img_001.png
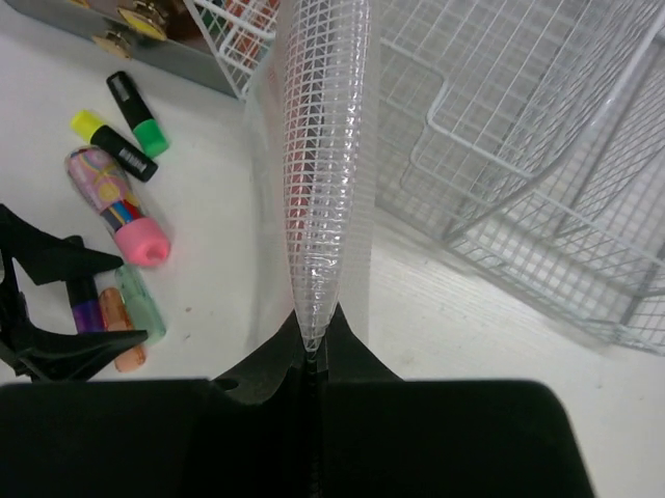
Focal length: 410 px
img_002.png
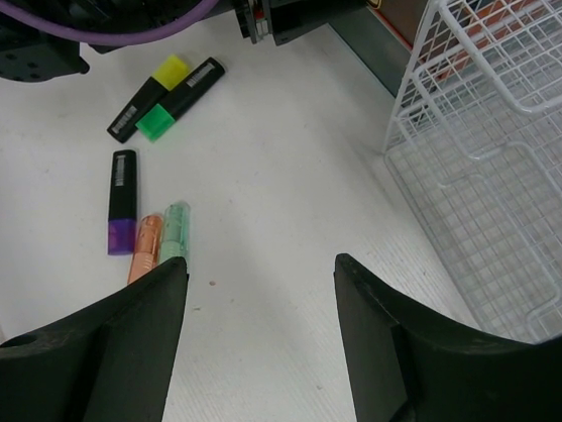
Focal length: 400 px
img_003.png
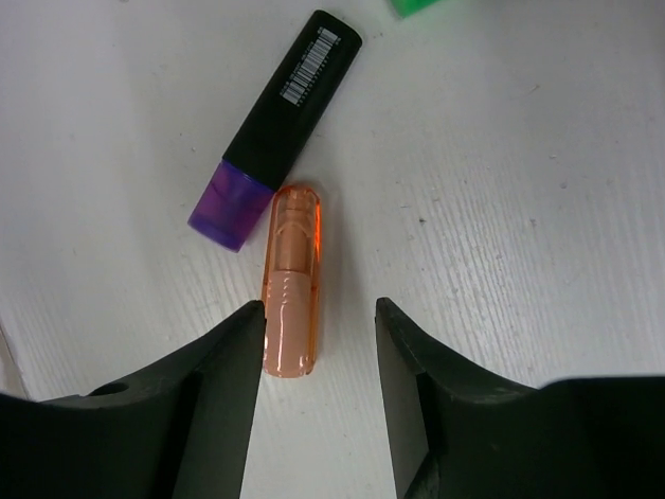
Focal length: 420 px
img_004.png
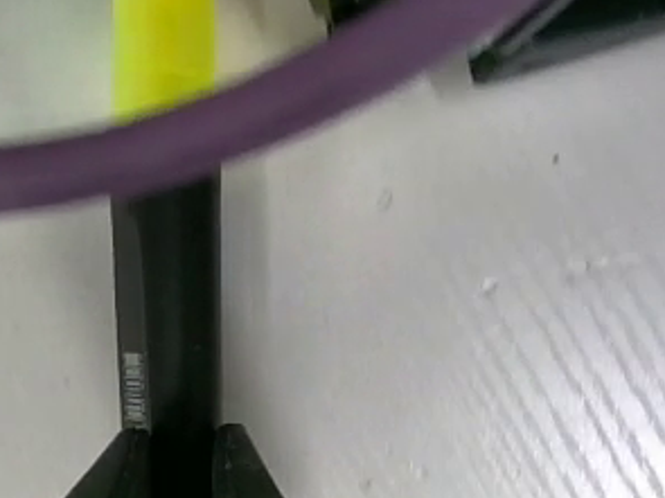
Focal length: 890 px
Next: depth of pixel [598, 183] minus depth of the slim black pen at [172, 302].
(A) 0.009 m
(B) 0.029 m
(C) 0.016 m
B
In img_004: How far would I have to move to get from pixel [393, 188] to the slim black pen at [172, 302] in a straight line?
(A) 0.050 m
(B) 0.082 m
A
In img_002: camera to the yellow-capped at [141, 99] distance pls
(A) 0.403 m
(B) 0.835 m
A
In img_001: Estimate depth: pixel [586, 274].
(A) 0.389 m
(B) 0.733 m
A
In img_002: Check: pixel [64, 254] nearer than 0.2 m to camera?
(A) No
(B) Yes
A
